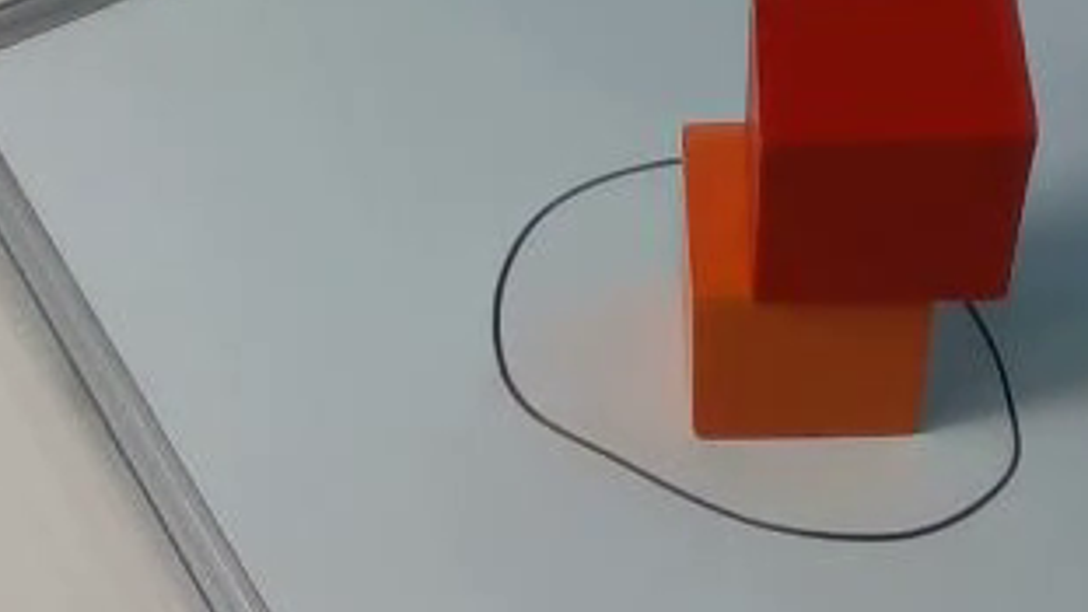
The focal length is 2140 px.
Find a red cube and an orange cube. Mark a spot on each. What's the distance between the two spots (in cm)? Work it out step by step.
Red cube: pixel (890, 99), depth ≈ 39.6 cm
Orange cube: pixel (781, 372), depth ≈ 44.9 cm
Gap across the image ≈ 5.4 cm
Depth gap = 44.9 - 39.6 = 5.3 cm
Total distance = √(gap across the image² + depth gap²) = √(5.4² + 5.3²) = 7.6 cm
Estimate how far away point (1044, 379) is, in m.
0.473
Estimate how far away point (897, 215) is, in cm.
40.6
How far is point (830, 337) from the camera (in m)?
0.441
